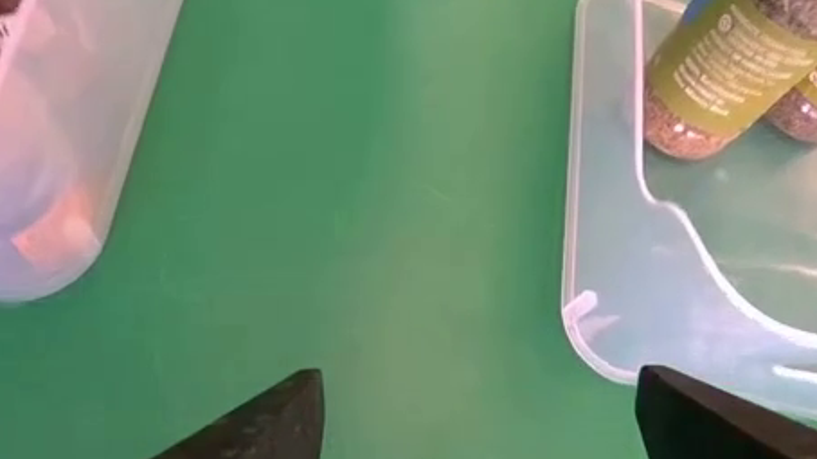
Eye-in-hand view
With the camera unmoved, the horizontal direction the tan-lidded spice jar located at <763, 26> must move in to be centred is left.
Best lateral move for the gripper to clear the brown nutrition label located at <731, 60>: left.
